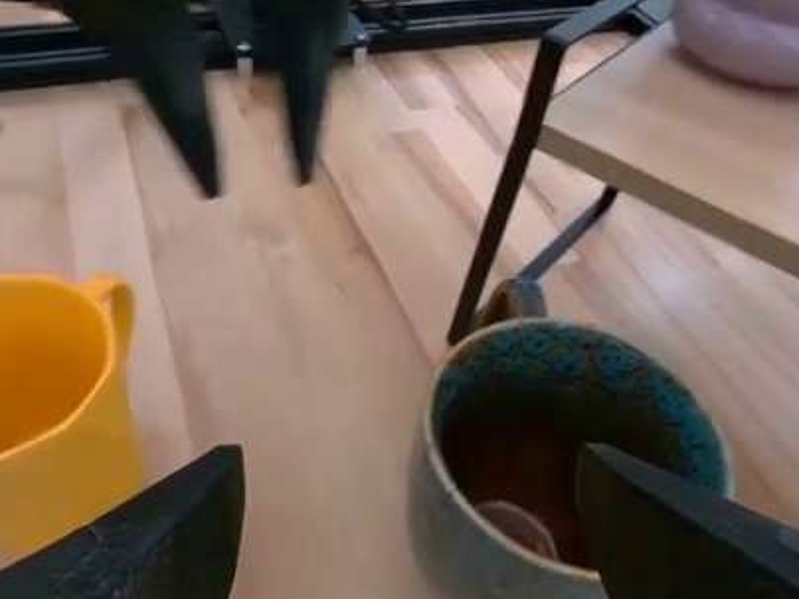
Would shifting the gripper to the right, as the camera sees it, shrink its sideways misalignment with the handle seen at (101, 287)?
Answer:
No
Would pushing the dark teal-glazed mug seen at (546, 386) toward the gripper mean moving it leftward in the camera's view?
Answer:
Yes
If I tell someone standing where the camera is to look right of the dark teal-glazed mug seen at (546, 386) to find the handle seen at (101, 287), is that correct advice?
Answer:
No
